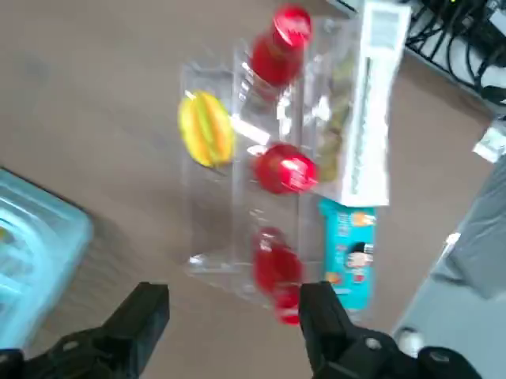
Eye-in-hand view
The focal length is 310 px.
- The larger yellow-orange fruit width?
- About 70 mm
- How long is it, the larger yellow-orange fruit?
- About 104 mm
